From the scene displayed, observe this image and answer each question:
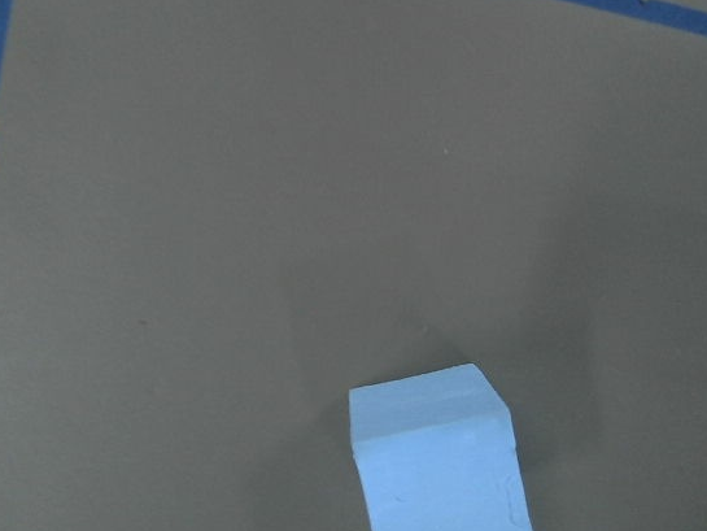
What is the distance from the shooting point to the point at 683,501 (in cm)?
27.5

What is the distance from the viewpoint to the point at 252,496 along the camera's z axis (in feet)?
0.90

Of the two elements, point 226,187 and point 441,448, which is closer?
point 441,448

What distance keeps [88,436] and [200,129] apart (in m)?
0.14

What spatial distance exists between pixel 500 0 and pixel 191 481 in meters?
0.24

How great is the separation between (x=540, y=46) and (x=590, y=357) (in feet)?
0.44

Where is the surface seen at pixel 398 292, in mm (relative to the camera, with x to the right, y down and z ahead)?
(20, 12, 260)

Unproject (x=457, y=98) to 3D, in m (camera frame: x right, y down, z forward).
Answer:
(0.043, -0.069, 0.248)

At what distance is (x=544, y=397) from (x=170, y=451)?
0.17 m

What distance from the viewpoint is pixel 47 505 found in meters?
0.27

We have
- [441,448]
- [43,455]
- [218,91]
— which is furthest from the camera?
[43,455]

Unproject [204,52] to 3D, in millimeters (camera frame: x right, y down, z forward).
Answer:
(-61, -87, 245)

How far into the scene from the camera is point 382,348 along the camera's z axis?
0.26m

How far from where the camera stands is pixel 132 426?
26.8 centimetres

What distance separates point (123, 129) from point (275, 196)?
6.8 centimetres

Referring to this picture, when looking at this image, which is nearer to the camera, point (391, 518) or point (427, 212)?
point (391, 518)

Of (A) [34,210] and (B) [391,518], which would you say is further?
(A) [34,210]

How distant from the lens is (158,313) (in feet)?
0.85

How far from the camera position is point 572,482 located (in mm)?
273

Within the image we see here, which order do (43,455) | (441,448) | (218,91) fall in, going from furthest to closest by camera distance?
(43,455) > (218,91) > (441,448)

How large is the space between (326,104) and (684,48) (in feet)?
0.49

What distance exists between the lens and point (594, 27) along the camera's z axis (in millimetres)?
244

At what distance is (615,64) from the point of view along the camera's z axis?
0.809ft
